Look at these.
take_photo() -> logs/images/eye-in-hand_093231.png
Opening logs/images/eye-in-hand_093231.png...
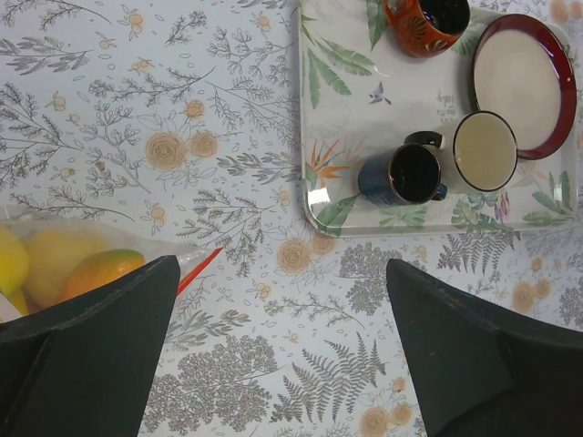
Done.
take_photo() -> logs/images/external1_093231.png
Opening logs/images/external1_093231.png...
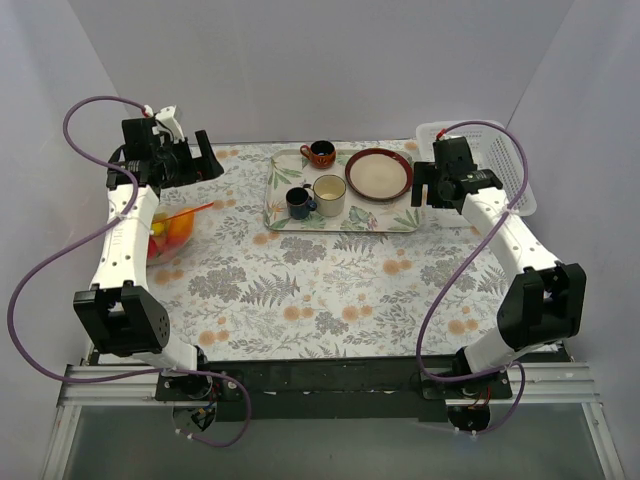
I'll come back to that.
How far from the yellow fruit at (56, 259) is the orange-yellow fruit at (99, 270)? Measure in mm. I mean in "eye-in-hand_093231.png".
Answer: 45 mm.
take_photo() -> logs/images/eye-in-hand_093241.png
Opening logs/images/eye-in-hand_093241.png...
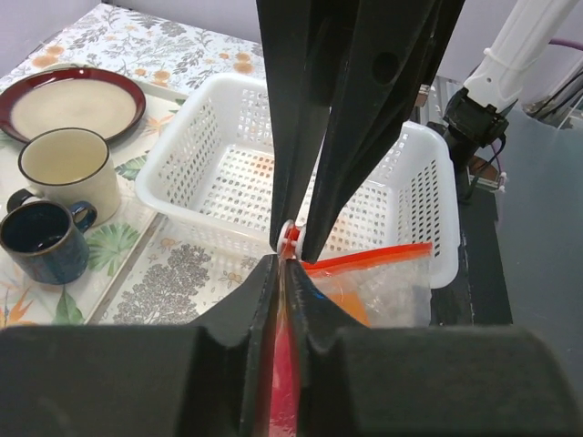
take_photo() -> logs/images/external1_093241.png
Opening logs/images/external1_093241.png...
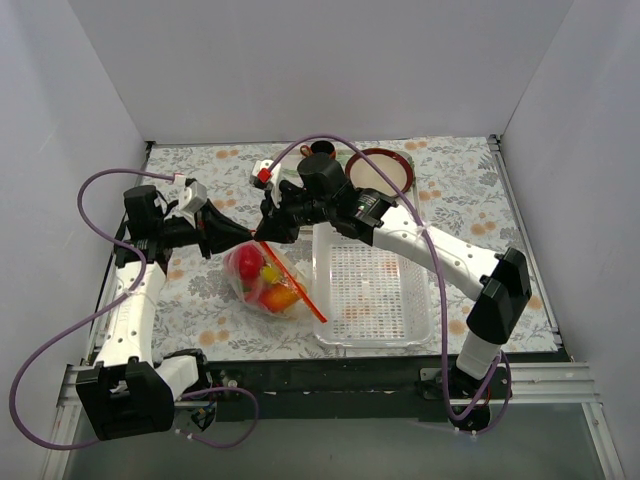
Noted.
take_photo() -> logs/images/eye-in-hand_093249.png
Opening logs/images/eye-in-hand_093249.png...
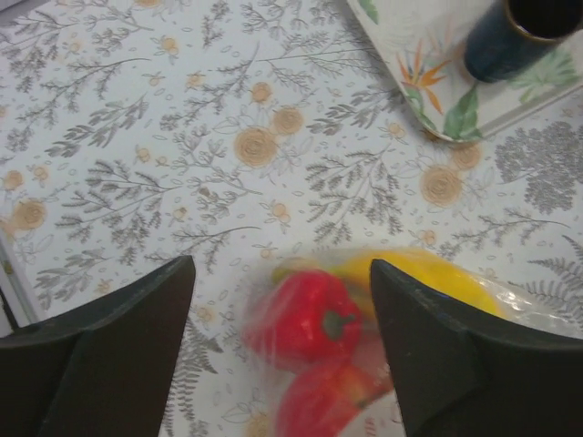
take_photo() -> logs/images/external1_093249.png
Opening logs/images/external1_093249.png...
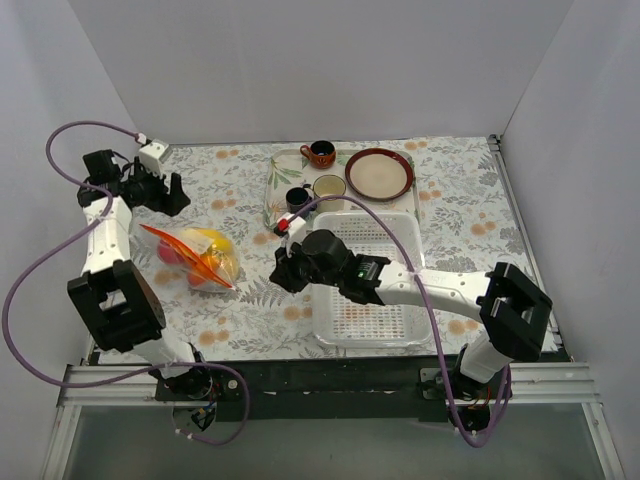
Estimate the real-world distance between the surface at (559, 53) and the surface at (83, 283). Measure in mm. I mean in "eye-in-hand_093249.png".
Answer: 516 mm.
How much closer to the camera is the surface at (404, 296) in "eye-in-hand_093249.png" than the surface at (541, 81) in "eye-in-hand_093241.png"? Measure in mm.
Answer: 662 mm.
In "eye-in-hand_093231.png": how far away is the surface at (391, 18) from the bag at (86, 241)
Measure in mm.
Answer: 414 mm.
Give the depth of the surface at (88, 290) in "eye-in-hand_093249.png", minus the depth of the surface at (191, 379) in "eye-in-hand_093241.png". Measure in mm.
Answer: 287 mm.
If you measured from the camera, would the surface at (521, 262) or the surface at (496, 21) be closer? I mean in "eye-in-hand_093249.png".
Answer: The surface at (496, 21).
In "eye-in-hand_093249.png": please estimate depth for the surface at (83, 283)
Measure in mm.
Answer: 326 mm.
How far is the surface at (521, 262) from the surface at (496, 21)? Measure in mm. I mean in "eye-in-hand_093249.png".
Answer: 213 mm.
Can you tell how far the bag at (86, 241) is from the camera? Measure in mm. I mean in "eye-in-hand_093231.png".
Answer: 302 mm.
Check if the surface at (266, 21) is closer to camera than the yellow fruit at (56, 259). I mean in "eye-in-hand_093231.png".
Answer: No.
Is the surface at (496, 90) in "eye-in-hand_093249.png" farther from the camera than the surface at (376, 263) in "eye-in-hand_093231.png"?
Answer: No.
